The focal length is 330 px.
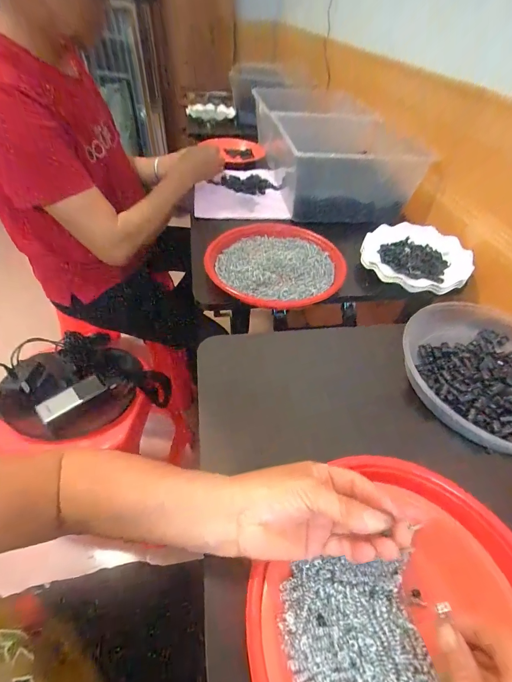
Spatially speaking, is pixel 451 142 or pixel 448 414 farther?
pixel 451 142

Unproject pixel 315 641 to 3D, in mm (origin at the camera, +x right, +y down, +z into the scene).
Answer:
(43, 218, 236)

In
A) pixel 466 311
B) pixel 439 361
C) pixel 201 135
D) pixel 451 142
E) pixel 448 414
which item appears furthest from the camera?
pixel 201 135

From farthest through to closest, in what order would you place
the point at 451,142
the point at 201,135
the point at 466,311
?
the point at 201,135, the point at 451,142, the point at 466,311

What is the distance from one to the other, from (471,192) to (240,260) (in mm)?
507

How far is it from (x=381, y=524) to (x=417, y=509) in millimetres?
107

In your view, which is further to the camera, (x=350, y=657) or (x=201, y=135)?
(x=201, y=135)

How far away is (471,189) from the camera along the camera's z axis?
2.197 ft

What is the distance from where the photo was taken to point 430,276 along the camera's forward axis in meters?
0.558

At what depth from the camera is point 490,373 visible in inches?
16.11

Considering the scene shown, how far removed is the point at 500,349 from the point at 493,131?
1.404ft

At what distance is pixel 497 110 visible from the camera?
0.584m

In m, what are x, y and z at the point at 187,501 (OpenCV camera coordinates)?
(-0.052, 0.122, 0.248)

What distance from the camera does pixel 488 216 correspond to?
0.690m

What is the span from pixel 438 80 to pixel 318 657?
31.74 inches

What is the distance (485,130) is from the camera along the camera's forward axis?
0.605 metres

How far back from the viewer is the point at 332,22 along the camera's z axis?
3.848 ft

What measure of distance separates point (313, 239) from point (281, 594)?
557mm

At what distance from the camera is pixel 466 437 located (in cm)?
37.9

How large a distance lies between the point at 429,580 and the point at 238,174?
93.6 cm

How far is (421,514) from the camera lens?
0.295 metres

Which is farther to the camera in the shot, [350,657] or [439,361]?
[439,361]

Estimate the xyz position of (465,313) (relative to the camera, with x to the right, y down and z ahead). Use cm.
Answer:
(32.2, -4.3, 50.1)
